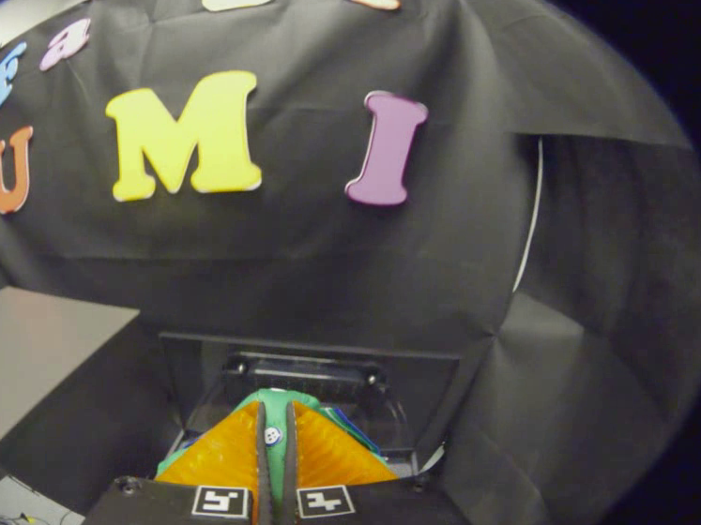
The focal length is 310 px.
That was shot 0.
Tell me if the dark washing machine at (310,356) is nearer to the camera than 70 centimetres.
yes
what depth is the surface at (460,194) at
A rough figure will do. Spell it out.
sixty-eight centimetres
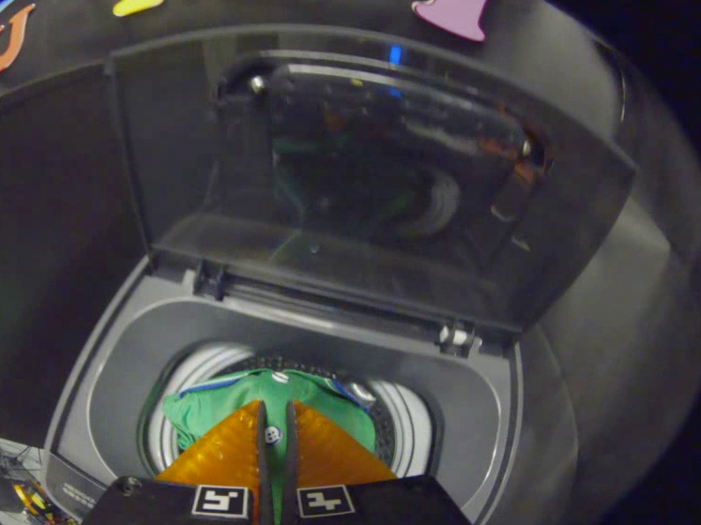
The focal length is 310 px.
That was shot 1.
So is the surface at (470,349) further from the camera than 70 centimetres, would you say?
no
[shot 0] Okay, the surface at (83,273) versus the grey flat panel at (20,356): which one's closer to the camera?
the grey flat panel at (20,356)
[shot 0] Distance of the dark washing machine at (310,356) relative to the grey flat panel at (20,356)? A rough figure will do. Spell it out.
thirty-seven centimetres
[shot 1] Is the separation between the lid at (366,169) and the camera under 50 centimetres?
yes
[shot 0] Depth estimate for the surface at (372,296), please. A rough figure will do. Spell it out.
eighty-one centimetres
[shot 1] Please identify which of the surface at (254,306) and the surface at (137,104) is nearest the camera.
the surface at (137,104)
